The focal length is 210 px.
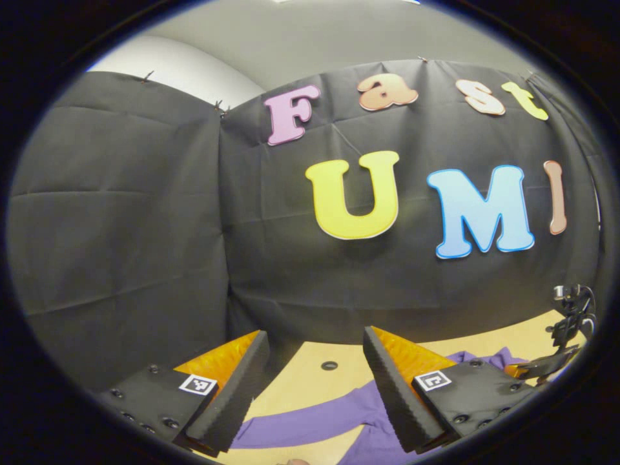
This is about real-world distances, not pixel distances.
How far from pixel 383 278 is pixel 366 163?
1.652 ft

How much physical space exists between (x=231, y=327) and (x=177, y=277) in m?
0.45

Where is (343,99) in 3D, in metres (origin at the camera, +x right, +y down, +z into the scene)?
(0.161, -0.749, 0.810)

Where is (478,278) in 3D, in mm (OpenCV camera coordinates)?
(587, 178, 526)

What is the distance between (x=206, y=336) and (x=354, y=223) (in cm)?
95.1

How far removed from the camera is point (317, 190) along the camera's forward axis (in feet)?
2.77

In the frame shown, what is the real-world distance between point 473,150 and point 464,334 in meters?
0.81

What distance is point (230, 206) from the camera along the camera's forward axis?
1.06m

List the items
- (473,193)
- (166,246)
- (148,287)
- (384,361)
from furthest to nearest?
(166,246) → (148,287) → (473,193) → (384,361)

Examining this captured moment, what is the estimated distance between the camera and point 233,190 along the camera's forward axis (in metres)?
1.06

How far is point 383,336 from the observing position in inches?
4.94

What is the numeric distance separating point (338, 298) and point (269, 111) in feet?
3.84

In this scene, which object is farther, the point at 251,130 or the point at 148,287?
the point at 251,130

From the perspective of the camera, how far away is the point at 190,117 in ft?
3.15

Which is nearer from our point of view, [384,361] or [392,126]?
[384,361]

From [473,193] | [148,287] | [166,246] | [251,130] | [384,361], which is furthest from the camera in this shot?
[251,130]

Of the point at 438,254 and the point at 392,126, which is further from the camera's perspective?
the point at 392,126

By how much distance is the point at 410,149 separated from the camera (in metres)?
0.67

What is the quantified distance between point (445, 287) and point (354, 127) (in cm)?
81.3

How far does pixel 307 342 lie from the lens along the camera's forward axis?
785mm

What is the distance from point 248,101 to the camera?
1081 mm

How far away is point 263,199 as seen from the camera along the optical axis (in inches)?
38.16

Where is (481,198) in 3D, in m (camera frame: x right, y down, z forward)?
(0.591, -0.138, 0.523)
